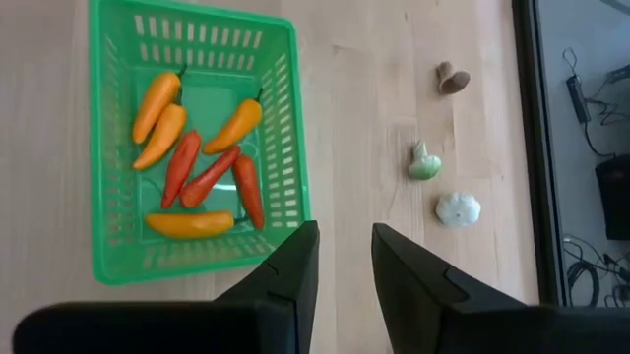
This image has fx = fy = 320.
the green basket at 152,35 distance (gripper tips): 17.7 centimetres
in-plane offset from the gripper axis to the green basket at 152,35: 11.2 centimetres left / 7.0 centimetres up
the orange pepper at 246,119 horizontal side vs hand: Left
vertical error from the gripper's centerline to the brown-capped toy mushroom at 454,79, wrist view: 3.8 centimetres up
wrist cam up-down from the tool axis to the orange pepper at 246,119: 1.5 centimetres up
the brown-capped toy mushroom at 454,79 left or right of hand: Right
